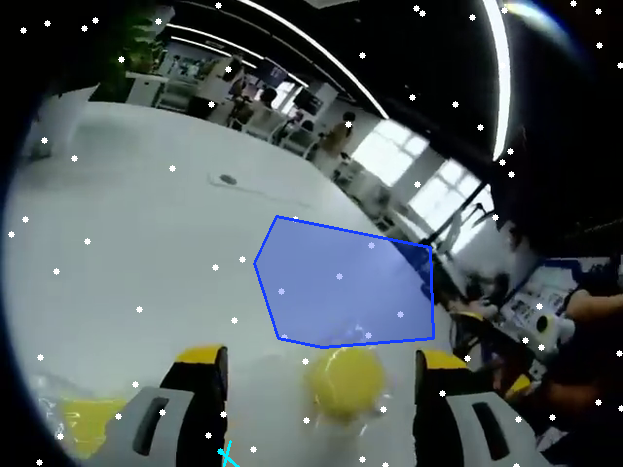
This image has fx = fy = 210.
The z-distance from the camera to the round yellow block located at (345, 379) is 16 cm.
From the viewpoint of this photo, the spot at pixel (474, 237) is 336 cm away.
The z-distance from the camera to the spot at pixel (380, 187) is 456 cm.
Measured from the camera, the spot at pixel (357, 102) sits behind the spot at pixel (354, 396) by 465 cm.
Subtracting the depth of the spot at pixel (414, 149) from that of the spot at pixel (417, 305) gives -359 cm.
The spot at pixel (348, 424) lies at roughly 16 cm from the camera.
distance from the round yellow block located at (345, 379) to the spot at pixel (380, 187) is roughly 489 cm
